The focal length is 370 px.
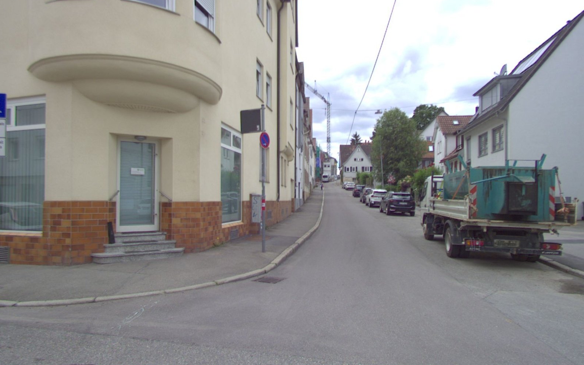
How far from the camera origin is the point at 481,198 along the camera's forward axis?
818cm

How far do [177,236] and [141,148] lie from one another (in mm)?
2228

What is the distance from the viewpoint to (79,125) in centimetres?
755

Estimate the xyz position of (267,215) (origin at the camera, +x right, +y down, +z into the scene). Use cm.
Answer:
(-102, 134, 1526)

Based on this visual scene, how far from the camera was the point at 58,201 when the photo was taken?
744 centimetres

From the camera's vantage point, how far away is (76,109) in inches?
296

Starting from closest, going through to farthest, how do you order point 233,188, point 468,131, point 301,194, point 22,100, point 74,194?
point 74,194 < point 22,100 < point 233,188 < point 468,131 < point 301,194

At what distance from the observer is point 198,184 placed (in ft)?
29.0

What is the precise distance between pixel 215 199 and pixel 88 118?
3575 mm

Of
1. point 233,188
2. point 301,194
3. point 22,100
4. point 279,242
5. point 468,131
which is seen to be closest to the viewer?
point 22,100

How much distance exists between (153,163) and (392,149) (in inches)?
1618

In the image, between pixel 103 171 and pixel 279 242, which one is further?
pixel 279 242

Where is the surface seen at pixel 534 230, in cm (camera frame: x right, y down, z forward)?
(528, 102, 808)

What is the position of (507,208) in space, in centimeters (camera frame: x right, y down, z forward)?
(444, 54, 765)

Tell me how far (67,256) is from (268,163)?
365 inches

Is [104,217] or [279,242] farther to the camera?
[279,242]

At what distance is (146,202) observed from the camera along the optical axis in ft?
28.3

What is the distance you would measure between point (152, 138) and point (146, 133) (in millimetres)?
378

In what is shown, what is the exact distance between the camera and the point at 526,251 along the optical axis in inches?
313

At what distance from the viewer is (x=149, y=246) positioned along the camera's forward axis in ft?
26.6

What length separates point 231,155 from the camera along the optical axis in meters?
12.2

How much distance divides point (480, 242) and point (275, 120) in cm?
1099

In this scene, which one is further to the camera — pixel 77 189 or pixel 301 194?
pixel 301 194
